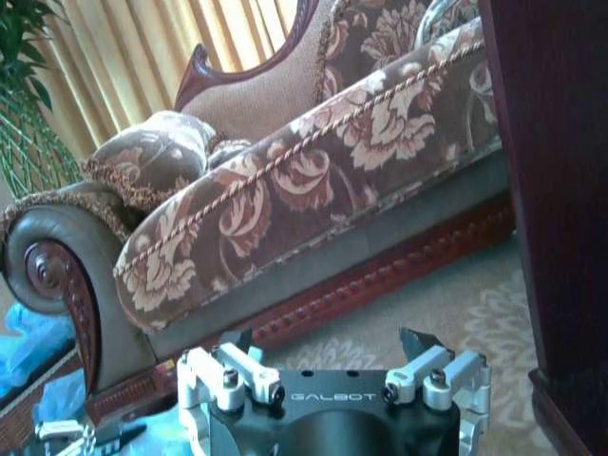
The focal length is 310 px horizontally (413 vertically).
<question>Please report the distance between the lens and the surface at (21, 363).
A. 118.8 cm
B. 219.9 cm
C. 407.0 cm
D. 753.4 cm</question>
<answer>A</answer>
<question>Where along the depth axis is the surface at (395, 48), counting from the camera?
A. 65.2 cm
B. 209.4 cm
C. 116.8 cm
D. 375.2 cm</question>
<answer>C</answer>
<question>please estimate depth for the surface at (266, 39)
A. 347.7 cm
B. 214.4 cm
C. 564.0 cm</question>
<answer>B</answer>
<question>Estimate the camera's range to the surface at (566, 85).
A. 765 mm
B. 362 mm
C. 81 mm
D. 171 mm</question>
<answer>B</answer>
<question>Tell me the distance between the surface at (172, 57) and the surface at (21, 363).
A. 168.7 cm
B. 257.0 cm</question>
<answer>A</answer>
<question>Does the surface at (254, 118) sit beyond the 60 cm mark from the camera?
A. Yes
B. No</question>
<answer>A</answer>
